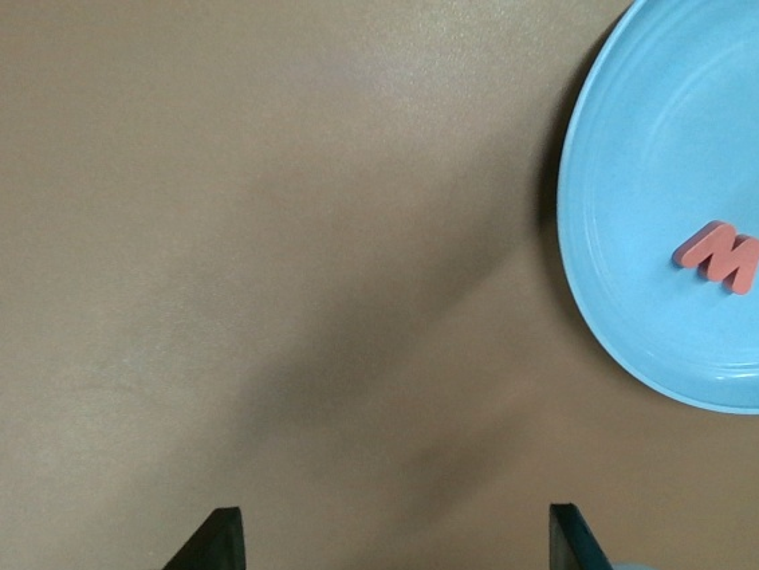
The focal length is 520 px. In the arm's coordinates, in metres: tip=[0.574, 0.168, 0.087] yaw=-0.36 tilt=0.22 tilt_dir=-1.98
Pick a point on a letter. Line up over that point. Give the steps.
Letter: pixel (722, 255)
Going straight down, the gripper lands at: (409, 385)
Error right in the picture ≈ 0.136 m
Error up in the picture ≈ 0.063 m
Picture right, in the arm's axes = (cos(yaw), sin(yaw)) = (cos(-0.36), sin(-0.36)) = (0.936, -0.352)
Picture up, in the arm's axes = (-sin(yaw), cos(yaw)) = (0.352, 0.936)
Move = error right × picture right + error up × picture up = 0.136 × (0.936, -0.352) + 0.063 × (0.352, 0.936) = (0.149, 0.011) m
Target = tip + move = (0.574, 0.168) + (0.149, 0.011) = (0.723, 0.179) m
Distance to move = √(0.149² + 0.011²) = 0.149 m
Lined up before moving (within 0.02 m)? 0.149 ≥ 0.02, so no
